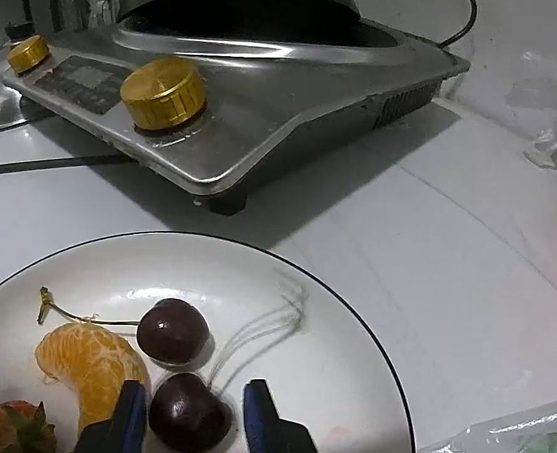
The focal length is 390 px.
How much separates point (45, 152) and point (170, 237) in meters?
0.21

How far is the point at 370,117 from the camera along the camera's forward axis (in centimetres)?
30.4

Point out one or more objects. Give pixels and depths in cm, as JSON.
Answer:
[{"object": "white plate", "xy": [326, 318], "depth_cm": 14.8}, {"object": "cherry", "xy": [190, 412], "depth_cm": 11.3}, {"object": "strawberry", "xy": [11, 441], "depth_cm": 8.5}]

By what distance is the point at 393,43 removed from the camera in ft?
1.10

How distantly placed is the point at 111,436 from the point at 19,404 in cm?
5.0

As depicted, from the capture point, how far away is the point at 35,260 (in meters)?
0.20

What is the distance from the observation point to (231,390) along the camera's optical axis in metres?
0.14

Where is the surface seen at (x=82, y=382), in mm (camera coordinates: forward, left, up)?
(116, 68, -54)

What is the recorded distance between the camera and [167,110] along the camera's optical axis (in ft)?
0.55

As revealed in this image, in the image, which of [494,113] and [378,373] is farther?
[494,113]

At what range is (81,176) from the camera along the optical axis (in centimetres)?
26.7

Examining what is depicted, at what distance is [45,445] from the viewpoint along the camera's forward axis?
0.09m

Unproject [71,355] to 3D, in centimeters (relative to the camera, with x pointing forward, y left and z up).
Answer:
(12.3, 7.6, -4.7)

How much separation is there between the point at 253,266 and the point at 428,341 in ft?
0.32

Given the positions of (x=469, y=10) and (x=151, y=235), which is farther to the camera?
(x=469, y=10)

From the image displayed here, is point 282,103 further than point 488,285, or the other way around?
point 488,285

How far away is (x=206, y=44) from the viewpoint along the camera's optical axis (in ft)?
0.81

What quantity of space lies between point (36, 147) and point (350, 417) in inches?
13.10
